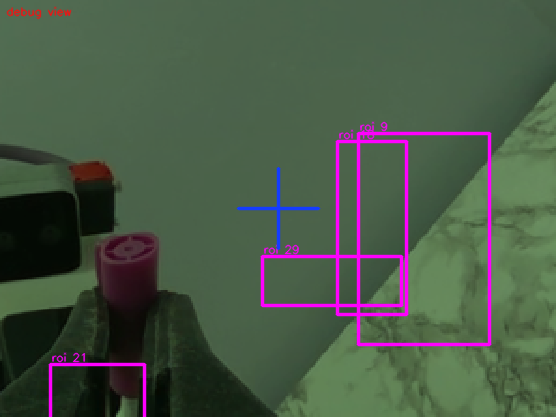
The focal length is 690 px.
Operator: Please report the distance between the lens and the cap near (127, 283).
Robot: Roughly 12.7cm
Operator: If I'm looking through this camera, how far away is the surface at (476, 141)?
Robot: Roughly 86.6cm
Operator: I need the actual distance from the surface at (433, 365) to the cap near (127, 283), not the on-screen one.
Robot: Roughly 57.8cm
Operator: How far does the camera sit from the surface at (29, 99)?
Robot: Roughly 71.2cm
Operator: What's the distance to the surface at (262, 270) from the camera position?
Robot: Roughly 82.0cm
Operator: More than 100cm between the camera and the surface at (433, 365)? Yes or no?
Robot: No
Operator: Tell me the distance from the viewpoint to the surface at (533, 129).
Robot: Roughly 80.0cm
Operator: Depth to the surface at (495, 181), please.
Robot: Roughly 79.0cm
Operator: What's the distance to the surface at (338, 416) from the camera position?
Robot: Roughly 71.9cm
